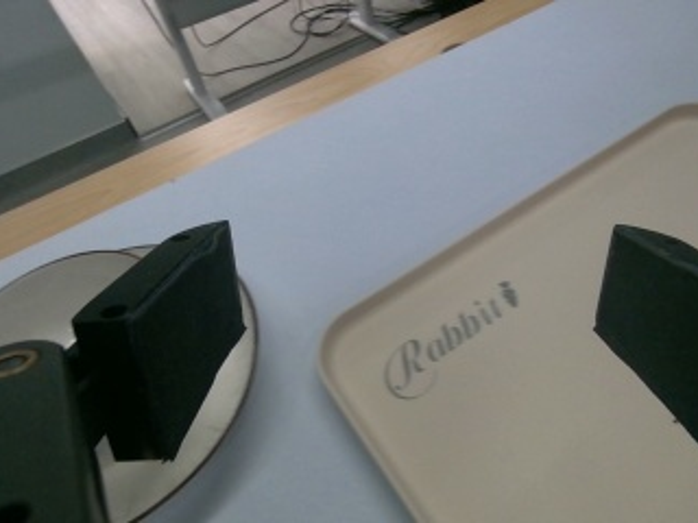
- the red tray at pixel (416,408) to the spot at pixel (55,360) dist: Not in view
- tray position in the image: (579,360)
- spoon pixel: Not found
